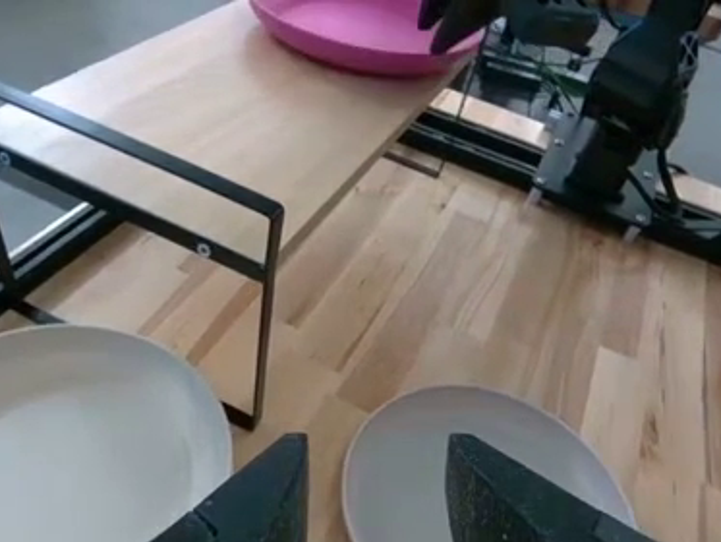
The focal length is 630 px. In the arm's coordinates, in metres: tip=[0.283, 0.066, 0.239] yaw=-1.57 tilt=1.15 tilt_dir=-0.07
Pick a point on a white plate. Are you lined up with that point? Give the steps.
White plate: pixel (24, 475)
Going straight down, the gripper lands: below the picture
Offset right in the picture ≈ -0.156 m
Offset up in the picture ≈ 0.149 m
Picture right, in the arm's axes = (cos(yaw), sin(yaw)) = (cos(-1.57), sin(-1.57)) = (0.001, -1.000)
Picture up, in the arm's axes = (-sin(yaw), cos(yaw)) = (1.000, 0.001)
Move = offset right × picture right + offset up × picture up = -0.156 × (0.001, -1.000) + 0.149 × (1.000, 0.001) = (0.149, 0.156) m
New position = tip + move = (0.283, 0.066) + (0.149, 0.156) = (0.432, 0.222) m
Distance to move = √(0.149² + 0.156²) = 0.216 m
Lined up (within 0.02 m)? 0.216 ≥ 0.02, so no
